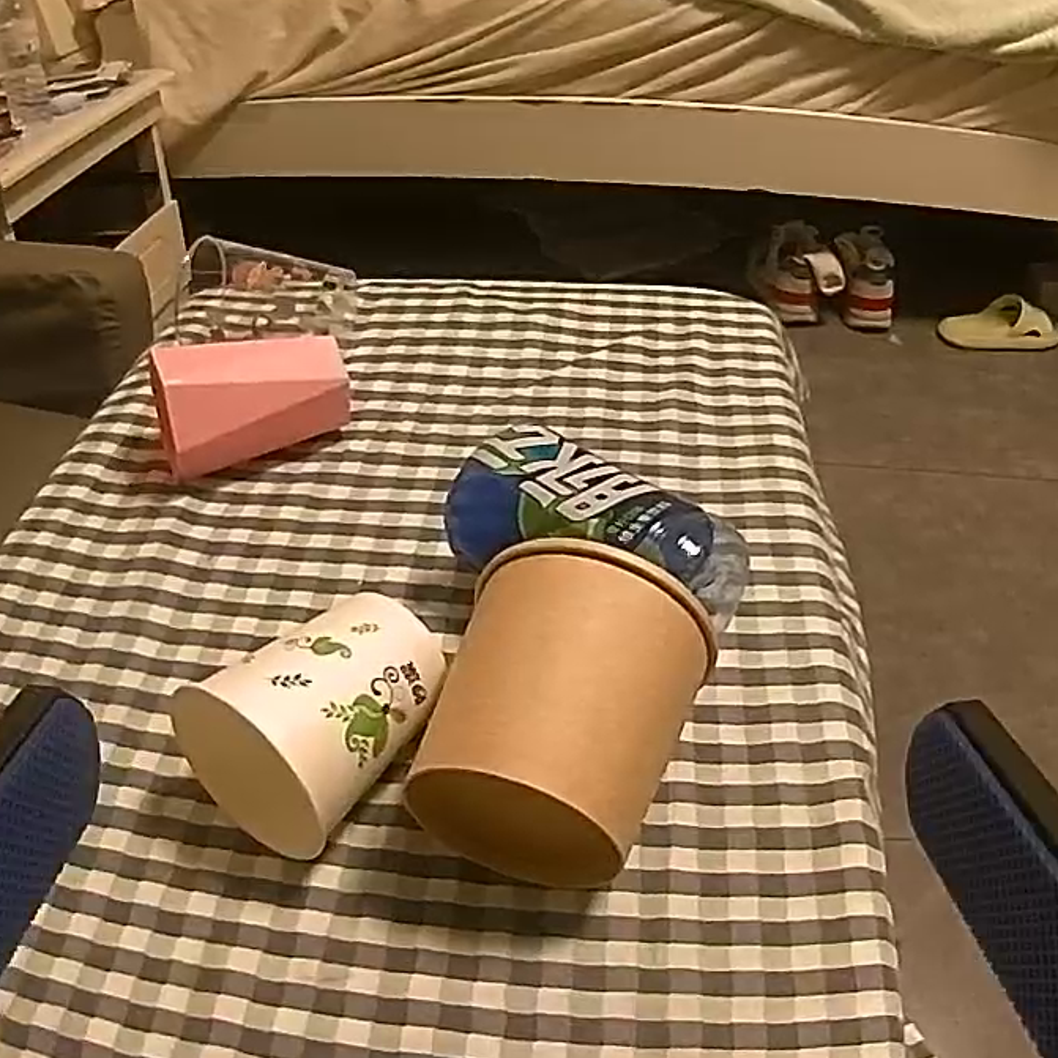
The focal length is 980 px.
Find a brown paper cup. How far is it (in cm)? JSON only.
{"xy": [582, 658], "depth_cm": 28.8}
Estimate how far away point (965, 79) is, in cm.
132.3
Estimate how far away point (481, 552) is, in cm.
39.0
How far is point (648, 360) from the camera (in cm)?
57.4
